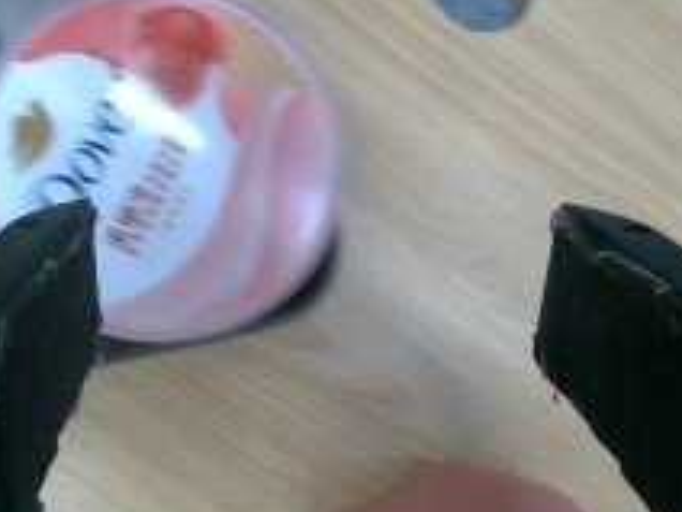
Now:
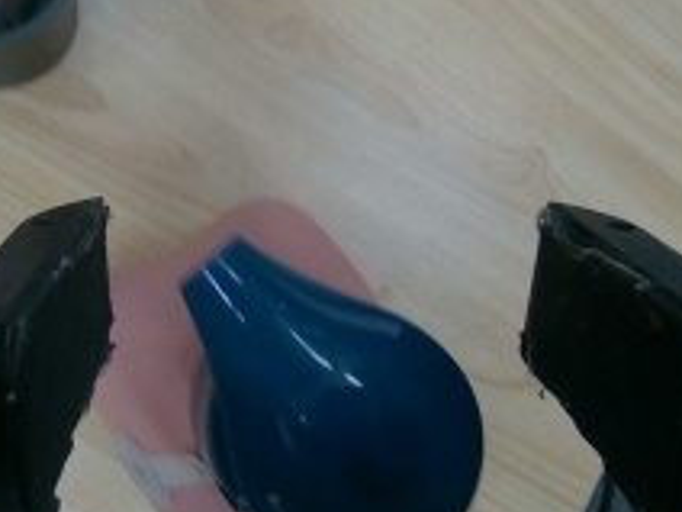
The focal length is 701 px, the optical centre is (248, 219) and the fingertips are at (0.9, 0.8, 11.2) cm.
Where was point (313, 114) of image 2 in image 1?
[506, 347]
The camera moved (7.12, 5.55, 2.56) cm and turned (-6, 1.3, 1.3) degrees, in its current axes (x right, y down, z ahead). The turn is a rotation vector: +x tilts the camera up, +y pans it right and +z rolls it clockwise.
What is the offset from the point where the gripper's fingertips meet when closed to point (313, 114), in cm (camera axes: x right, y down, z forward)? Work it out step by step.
Match in image 1: (506, 347)
Lens distortion: small
Without the rotation = (506, 347) rotated by (6, -1.3, -1.3) degrees = (487, 266)
Parallax in x = 487 - 313 = 174 px
Pixels from centre = 487 - 248 = 239 px
Depth = (focal length * move right - pixels from centre * move ahead) / parallax = (701 * 7.12 - 239 * 2.56) / 174 = (4991.12 - 611.84) / 174 = 4379.28 / 174 = 25.2 cm
Right of the camera = (x - centre x) * depth / focal length = (313 - 248) * 25.2 / 701 = 2.3 cm
Down from the camera = (y - centre y) * depth / focal length = (114 - 219) * 25.2 / 701 = -3.8 cm
From the fingertips = (right, down, depth) - fingertips = (2.3, -3.8, 25.2) - (0.9, 0.8, 11.2) = (1.4, -4.6, 14.0) cm
Between the fingers? no
